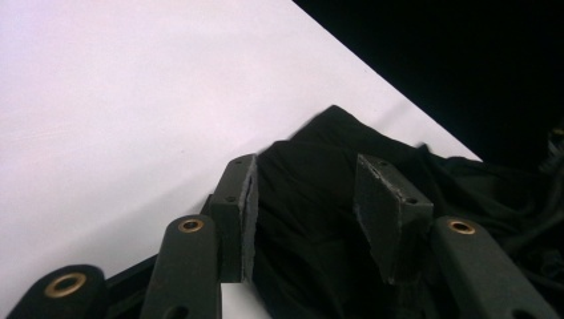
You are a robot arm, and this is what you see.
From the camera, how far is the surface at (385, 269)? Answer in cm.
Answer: Maybe 8.0 centimetres.
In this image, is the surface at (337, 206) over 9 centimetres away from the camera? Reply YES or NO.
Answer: YES
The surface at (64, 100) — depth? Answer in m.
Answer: It's 0.172 metres away.
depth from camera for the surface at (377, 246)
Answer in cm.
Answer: 8.6 centimetres, roughly.
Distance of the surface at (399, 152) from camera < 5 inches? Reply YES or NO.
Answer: NO
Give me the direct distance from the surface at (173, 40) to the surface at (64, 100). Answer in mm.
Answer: It comes to 121 millimetres.
